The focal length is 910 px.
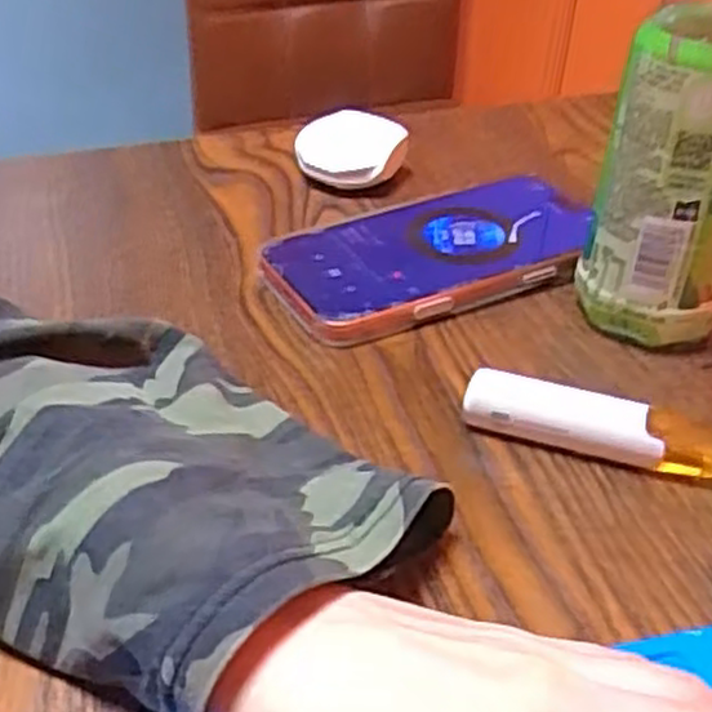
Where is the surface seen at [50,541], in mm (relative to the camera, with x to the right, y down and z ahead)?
(-84, 51, 242)

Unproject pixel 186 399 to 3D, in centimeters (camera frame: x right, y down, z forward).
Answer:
(-6.0, 1.5, 31.7)

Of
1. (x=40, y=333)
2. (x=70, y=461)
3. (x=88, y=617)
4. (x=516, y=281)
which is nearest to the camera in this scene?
(x=88, y=617)

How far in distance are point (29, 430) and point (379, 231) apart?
9.06 inches

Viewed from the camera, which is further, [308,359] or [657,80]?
[308,359]

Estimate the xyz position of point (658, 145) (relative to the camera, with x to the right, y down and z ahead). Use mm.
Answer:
(109, -77, 350)

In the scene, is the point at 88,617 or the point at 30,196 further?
the point at 30,196

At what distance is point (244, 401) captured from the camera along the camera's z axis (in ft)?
1.12

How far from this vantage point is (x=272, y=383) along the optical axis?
14.54 inches

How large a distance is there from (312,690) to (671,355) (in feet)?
0.80

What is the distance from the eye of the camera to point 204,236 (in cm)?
46.7

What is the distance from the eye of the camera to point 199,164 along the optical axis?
1.755ft

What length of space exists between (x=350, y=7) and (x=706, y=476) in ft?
3.85

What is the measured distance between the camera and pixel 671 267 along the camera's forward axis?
36.9cm

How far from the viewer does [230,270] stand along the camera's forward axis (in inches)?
17.50

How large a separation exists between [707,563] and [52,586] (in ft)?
0.67

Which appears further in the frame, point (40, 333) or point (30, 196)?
point (30, 196)

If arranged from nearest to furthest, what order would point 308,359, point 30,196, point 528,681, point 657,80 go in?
point 528,681
point 657,80
point 308,359
point 30,196

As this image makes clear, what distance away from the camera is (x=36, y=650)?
0.25 metres

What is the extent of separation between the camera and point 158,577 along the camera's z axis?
22.7 centimetres

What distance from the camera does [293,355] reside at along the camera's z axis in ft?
1.27

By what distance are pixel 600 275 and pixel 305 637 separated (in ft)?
0.75

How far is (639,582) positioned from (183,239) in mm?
279
